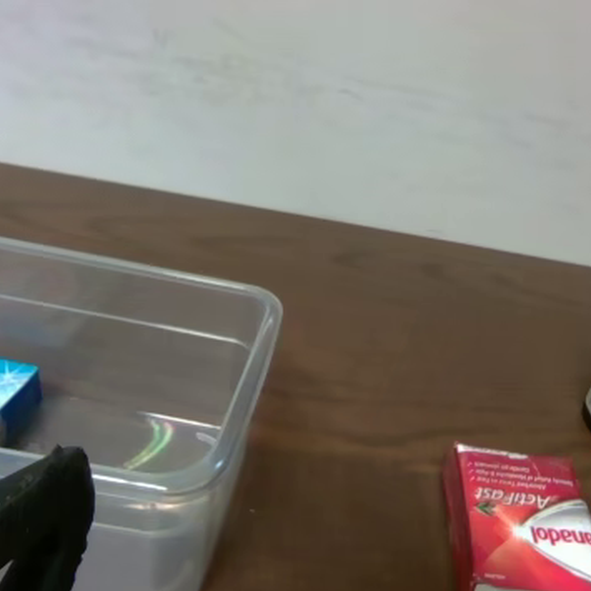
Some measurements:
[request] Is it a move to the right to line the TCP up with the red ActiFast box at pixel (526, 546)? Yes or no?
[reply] Yes.
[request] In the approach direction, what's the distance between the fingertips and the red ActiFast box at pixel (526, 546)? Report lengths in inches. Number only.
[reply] 4.2
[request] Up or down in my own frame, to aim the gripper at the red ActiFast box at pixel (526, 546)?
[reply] down
